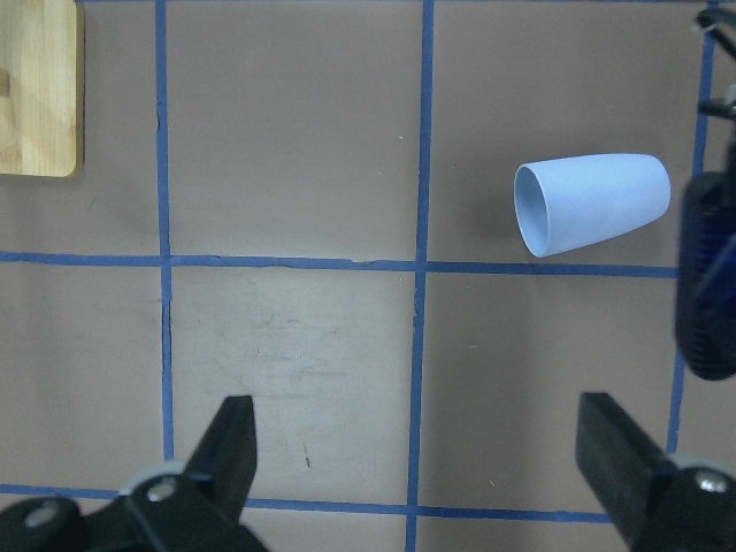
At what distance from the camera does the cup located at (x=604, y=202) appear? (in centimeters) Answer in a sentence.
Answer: Measured from the camera, the cup located at (x=604, y=202) is 41.5cm away.
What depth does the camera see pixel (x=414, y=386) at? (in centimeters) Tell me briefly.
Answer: From the lens, pixel (x=414, y=386) is about 50.8cm away.
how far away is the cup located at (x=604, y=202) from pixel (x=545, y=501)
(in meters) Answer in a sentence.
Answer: In the real scene, pixel (x=545, y=501) and the cup located at (x=604, y=202) are separated by 0.292m, point to point.
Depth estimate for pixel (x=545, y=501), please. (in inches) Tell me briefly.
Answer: The distance between the lens and pixel (x=545, y=501) is 20.3in.
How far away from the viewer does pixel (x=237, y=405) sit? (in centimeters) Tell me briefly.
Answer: Measured from the camera, pixel (x=237, y=405) is 13.5cm away.
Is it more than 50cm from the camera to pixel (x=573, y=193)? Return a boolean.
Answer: false
